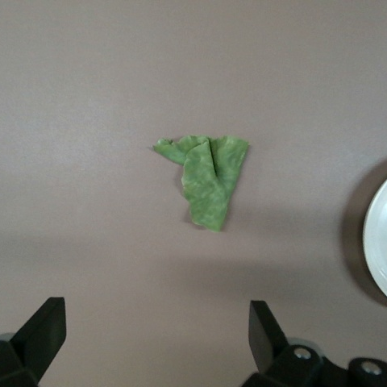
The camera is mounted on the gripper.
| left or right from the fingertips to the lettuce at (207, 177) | Right. |
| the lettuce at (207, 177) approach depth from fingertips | 20.2 centimetres. |
